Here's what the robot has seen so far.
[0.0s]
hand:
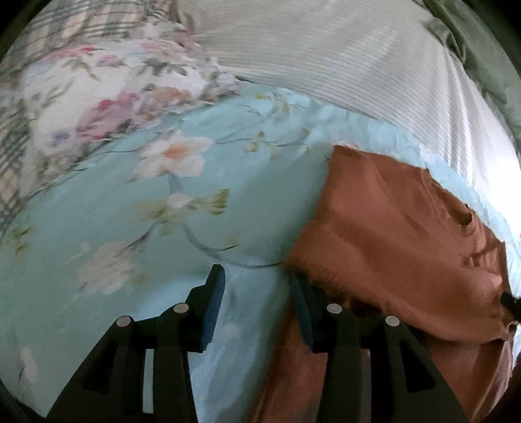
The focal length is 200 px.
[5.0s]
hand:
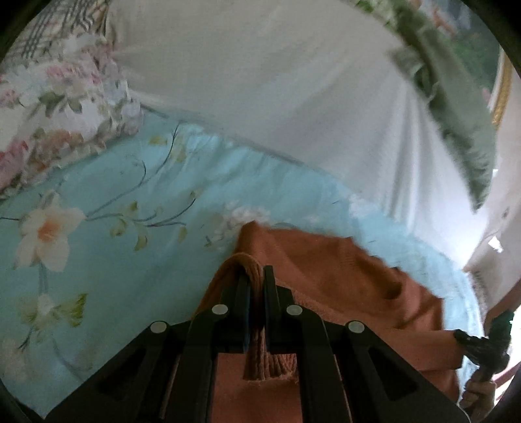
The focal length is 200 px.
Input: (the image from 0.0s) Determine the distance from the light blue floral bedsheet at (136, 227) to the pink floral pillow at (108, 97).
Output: Looks like 21 cm.
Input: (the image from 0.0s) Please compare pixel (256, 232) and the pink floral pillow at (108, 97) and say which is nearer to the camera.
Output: Pixel (256, 232) is closer.
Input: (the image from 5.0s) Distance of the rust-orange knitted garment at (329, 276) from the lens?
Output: The rust-orange knitted garment at (329, 276) sits about 23 cm away.
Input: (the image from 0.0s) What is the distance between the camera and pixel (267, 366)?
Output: About 10 cm from the camera.
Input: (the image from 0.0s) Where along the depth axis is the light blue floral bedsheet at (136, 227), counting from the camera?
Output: Somewhere near 15 cm.
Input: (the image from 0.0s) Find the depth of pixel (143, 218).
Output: I'd estimate 15 cm.
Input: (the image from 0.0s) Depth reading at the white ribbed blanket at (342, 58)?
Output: Roughly 27 cm from the viewpoint.
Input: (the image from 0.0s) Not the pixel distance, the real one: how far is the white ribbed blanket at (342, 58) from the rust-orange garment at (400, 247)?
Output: I get 35 cm.
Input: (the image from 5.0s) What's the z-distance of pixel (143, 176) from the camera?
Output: 22 cm.
